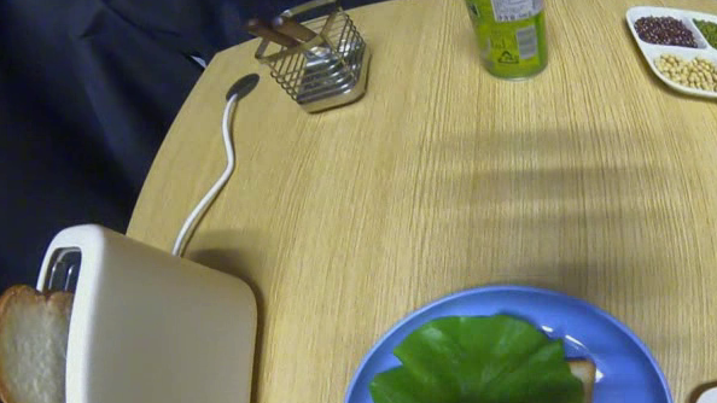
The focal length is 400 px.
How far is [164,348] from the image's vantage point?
0.225m

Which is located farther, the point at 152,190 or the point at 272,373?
the point at 152,190

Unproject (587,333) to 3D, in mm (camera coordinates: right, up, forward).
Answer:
(135, -89, 195)

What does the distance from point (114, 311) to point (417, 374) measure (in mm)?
193

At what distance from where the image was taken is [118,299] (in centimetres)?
20.4

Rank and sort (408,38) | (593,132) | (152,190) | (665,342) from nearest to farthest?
(665,342), (593,132), (408,38), (152,190)

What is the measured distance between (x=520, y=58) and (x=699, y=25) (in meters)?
0.238

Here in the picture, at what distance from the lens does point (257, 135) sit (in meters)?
0.462

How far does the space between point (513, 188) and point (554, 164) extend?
0.134ft

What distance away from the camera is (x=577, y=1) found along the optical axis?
1.226 feet

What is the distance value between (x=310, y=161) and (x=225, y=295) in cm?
17.4

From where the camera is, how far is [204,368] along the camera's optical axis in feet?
0.815

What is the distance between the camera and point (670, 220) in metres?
0.218

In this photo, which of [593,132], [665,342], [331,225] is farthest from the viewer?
[331,225]

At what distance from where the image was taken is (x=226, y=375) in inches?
10.38

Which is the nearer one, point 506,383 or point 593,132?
point 506,383

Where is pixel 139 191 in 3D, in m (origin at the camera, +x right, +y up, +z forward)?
(-0.513, 0.049, 0.825)

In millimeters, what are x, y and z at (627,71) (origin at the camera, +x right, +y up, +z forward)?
(238, 155, 294)

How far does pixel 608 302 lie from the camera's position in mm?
214

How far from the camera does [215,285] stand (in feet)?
0.942

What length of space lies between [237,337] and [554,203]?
0.270 meters

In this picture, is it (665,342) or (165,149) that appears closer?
(665,342)

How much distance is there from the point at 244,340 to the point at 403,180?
20.0 centimetres
